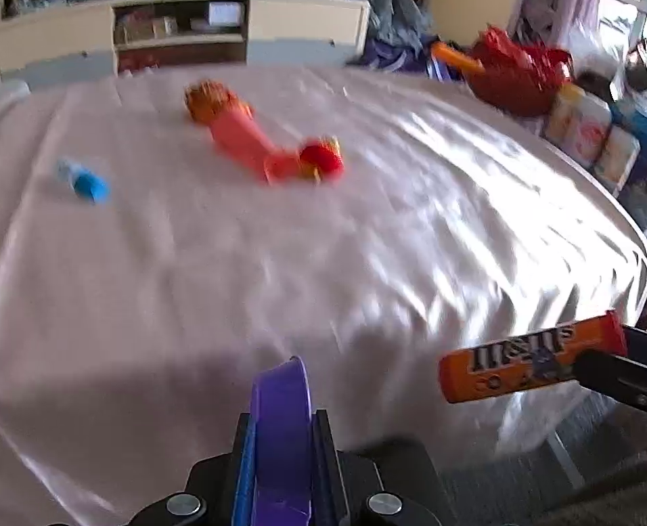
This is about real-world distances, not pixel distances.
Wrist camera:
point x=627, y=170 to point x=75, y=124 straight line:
0.715 meters
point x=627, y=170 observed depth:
0.487 meters
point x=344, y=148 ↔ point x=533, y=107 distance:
0.412 meters
